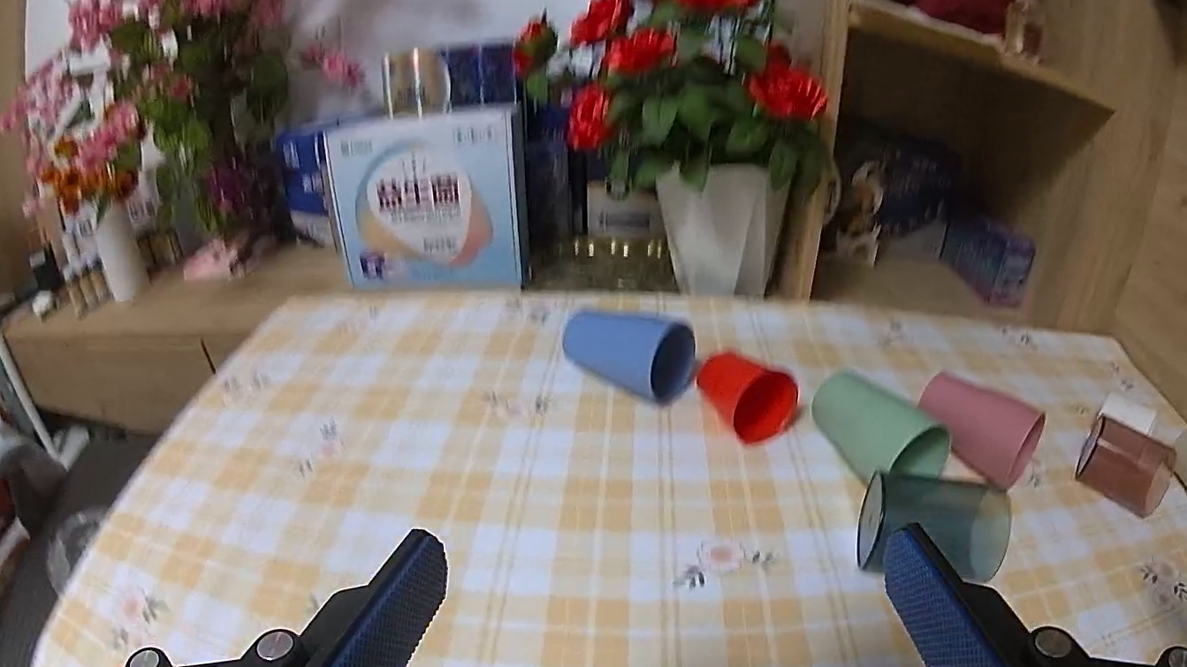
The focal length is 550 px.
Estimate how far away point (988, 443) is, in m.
0.378
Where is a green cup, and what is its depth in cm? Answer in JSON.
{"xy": [874, 427], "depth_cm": 37.3}
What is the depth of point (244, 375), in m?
0.472
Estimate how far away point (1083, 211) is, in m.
0.575
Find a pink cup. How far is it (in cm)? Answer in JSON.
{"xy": [997, 430], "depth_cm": 37.4}
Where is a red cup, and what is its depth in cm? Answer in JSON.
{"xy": [765, 406], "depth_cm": 45.3}
